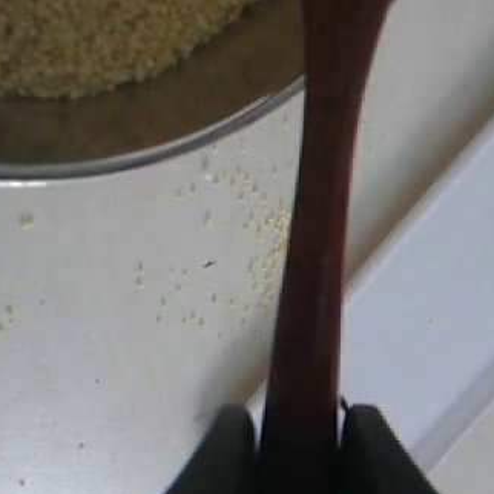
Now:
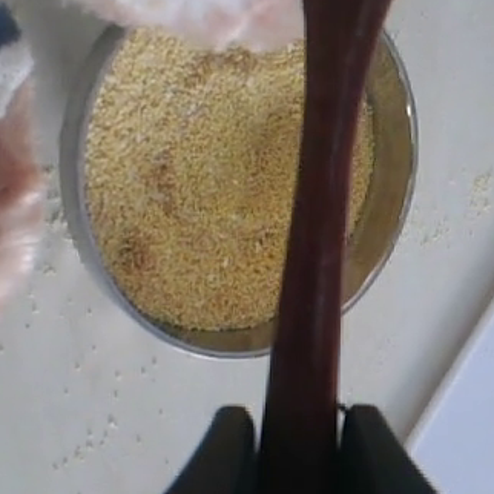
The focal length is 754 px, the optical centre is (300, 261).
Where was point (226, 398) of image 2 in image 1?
[63, 197]
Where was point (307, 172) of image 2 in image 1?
moved
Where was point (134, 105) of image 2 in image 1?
out of view
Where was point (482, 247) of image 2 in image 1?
out of view
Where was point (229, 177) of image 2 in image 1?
out of view
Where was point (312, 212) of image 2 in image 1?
moved
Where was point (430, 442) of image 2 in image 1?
[394, 269]
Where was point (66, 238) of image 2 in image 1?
out of view
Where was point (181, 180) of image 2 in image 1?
out of view
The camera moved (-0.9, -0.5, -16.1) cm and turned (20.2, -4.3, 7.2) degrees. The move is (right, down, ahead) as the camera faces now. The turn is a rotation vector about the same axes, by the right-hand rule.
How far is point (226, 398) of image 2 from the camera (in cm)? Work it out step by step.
Match in image 1: (63, 197)
Lens distortion: small
With the camera's turn undone = (63, 197) rotated by (-20.2, 4.3, -7.2) degrees = (127, 494)
Shift in x = 127 - 226 = -99 px
Pixels from centre = 127 - 300 = -173 px
Depth = (focal length × move right - pixels from centre × move ahead) / shift = (754 × (-0.9) - (-173) × (-16.1)) / (-99) = (-678.6 - 2785.3) / (-99) = -3463.9 / (-99) = 35.0 cm
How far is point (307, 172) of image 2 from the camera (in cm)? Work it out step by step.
Match in image 1: it moved, so can't triangulate
Depth by eye ≈ 10.9 cm
